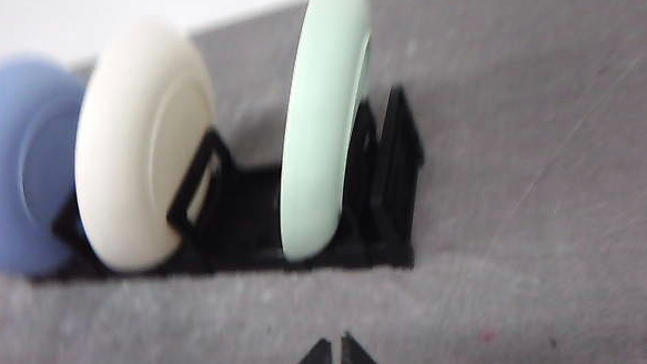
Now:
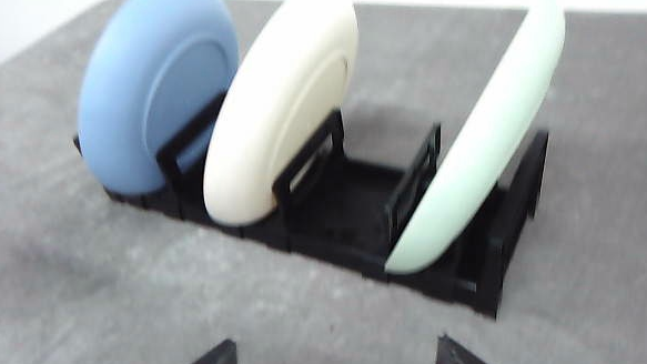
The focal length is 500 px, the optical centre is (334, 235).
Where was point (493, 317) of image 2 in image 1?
[410, 267]
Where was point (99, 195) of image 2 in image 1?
[21, 284]
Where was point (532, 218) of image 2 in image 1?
[422, 165]
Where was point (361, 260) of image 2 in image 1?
[276, 258]
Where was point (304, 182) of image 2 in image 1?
[207, 204]
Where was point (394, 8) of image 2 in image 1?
[255, 14]
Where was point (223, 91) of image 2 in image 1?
hidden
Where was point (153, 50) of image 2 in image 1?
[7, 128]
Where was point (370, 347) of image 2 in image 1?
[308, 334]
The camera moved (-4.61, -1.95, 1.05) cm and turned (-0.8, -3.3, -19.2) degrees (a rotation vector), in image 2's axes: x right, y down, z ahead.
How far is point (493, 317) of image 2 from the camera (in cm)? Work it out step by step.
In image 1: (410, 267)
Lens distortion: small
Without the rotation = (410, 267) rotated by (0.8, 3.3, 19.2) degrees = (425, 289)
Shift in x = 425 - 493 = -68 px
Pixels from centre = 425 - 334 = 91 px
Depth = (focal length * move right - pixels from centre * move ahead) / shift = (500 * (-4.61) - 91 * 1.05) / (-68) = (-2305 - 95.55) / (-68) = -2400.55 / (-68) = 35.3 cm
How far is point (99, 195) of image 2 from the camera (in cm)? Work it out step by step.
In image 1: (21, 284)
Lens distortion: small
Without the rotation = (21, 284) rotated by (0.8, 3.3, 19.2) degrees = (62, 178)
Shift in x = 62 - 99 = -37 px
Pixels from centre = 62 - 334 = -272 px
Depth = (focal length * move right - pixels from centre * move ahead) / shift = (500 * (-4.61) - (-272) * 1.05) / (-37) = (-2305 - (-285.6)) / (-37) = -2019.4 / (-37) = 54.6 cm
